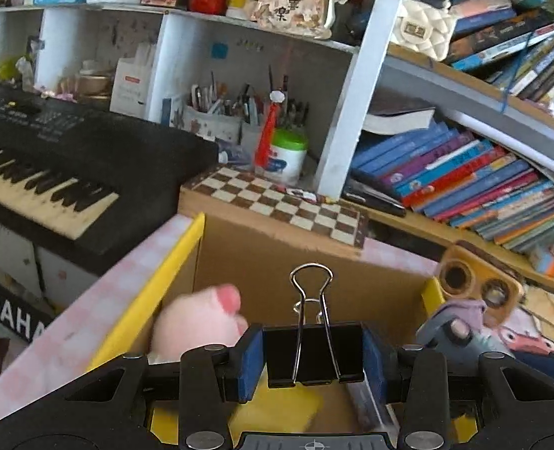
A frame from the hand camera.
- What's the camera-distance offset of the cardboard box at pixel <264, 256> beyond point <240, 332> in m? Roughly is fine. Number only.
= 0.08
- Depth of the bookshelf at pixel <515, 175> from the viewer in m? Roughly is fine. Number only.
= 0.62
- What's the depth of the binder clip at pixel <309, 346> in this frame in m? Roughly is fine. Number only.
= 0.13
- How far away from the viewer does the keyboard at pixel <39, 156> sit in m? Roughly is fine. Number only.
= 0.56
